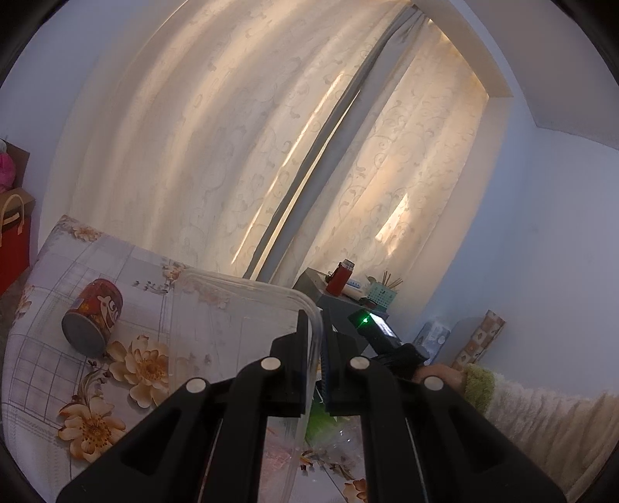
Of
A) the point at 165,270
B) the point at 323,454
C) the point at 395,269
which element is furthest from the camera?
the point at 395,269

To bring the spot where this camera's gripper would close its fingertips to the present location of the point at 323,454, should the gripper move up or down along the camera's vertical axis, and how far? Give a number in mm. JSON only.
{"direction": "down", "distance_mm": 225}

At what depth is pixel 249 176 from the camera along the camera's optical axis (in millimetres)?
1020

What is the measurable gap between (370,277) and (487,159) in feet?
4.039

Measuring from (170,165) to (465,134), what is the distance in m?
1.912

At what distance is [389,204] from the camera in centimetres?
139.7

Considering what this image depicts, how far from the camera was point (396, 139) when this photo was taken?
1.196m

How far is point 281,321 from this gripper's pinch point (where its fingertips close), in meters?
0.018

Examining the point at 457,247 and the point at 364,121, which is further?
the point at 457,247

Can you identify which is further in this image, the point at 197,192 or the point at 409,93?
the point at 409,93

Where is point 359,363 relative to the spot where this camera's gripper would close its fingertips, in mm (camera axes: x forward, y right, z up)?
(-53, 18, -1)

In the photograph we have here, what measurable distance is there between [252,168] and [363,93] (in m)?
0.666

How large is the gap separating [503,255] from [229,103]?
79.74 inches

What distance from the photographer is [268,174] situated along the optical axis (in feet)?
3.498

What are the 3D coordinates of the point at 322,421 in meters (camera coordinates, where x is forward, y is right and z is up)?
(0.256, 0.016, -0.206)

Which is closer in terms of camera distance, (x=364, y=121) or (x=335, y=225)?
(x=364, y=121)

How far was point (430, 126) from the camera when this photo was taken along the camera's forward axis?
1233mm

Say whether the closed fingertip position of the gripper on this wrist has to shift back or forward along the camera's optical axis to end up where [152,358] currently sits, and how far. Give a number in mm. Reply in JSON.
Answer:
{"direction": "forward", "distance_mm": 115}

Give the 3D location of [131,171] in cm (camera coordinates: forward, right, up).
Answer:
(78.2, -78.8, 39.8)

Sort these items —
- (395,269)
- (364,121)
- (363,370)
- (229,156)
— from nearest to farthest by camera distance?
(363,370) < (229,156) < (364,121) < (395,269)

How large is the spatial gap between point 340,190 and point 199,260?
77.7 cm

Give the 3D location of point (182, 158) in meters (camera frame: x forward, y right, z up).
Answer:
(0.854, -0.550, 0.441)

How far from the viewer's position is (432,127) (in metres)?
1.241

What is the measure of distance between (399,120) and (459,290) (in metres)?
1.176

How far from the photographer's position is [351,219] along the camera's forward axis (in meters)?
1.356

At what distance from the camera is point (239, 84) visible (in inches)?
31.79

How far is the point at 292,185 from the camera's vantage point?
1.101 metres
